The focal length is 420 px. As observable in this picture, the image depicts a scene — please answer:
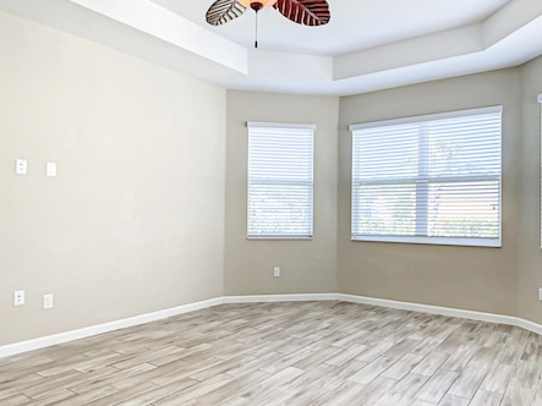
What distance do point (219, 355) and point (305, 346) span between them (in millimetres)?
725

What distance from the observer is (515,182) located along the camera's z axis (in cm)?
423

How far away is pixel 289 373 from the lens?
2.88 metres

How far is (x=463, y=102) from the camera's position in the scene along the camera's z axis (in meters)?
4.63

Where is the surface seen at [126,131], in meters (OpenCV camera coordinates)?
(-1.41, -0.69, 4.31)

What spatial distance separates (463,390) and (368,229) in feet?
9.29

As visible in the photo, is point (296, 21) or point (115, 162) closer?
point (296, 21)

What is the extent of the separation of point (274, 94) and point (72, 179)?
2.70 metres

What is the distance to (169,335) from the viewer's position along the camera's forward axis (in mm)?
3894

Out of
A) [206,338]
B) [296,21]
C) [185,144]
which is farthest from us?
[185,144]

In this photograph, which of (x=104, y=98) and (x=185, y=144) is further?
(x=185, y=144)

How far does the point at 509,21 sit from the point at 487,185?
1.62 metres

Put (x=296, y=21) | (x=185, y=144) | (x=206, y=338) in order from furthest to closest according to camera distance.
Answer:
(x=185, y=144) > (x=206, y=338) > (x=296, y=21)

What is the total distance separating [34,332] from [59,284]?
1.37 feet

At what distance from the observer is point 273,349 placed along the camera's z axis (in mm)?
3444

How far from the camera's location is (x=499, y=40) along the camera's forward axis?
3727 millimetres

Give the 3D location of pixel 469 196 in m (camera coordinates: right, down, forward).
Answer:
(2.19, -0.07, 4.52)

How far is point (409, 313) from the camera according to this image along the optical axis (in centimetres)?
469

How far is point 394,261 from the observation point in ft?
16.4

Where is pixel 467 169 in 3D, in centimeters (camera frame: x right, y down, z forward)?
(217, -37, 454)

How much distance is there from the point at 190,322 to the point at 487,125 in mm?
3794

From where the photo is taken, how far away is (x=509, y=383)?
2669 mm

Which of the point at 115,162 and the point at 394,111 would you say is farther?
the point at 394,111
